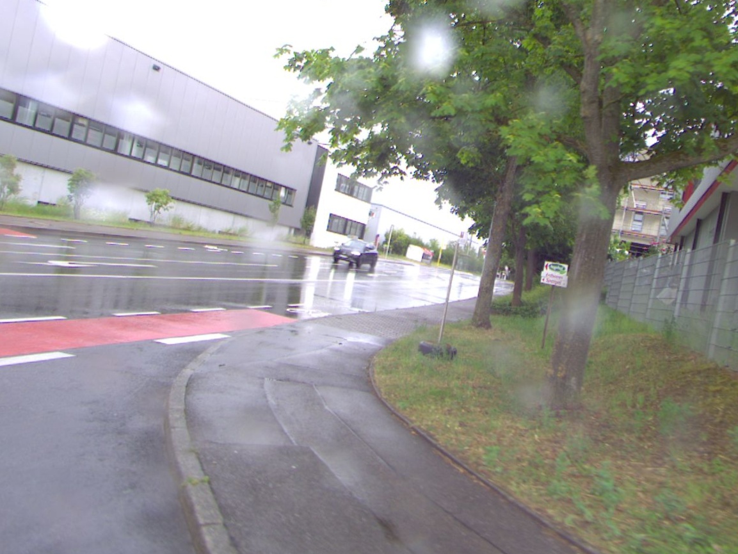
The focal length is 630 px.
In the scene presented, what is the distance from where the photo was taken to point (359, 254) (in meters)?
40.9

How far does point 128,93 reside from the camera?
36.4 metres

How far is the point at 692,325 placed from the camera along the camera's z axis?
912 cm

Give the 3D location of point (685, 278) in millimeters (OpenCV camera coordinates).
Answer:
(5137, 27, 9909)

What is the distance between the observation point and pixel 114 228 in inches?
1104

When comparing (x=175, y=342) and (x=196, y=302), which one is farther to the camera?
(x=196, y=302)

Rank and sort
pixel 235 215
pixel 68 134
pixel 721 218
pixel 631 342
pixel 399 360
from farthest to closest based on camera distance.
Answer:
1. pixel 235 215
2. pixel 68 134
3. pixel 721 218
4. pixel 631 342
5. pixel 399 360

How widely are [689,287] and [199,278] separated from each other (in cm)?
1260

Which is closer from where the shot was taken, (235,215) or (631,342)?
(631,342)

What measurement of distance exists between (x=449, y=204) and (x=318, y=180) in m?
41.8

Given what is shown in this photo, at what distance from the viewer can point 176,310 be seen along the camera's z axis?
37.6 feet

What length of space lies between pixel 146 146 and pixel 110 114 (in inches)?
122

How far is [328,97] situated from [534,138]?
2012 mm

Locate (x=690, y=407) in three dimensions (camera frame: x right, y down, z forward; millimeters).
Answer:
(3094, 1202, 5923)

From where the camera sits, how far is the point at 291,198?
5249 cm

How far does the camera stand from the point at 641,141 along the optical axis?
6.19 m

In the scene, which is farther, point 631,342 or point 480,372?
point 631,342

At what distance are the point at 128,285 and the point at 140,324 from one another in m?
4.32

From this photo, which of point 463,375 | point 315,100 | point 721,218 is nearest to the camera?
point 315,100

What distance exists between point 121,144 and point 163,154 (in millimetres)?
4762

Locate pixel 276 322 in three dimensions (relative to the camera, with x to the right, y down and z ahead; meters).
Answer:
(-1.78, 0.84, 12.47)

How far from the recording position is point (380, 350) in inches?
401

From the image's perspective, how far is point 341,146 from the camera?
25.9 ft
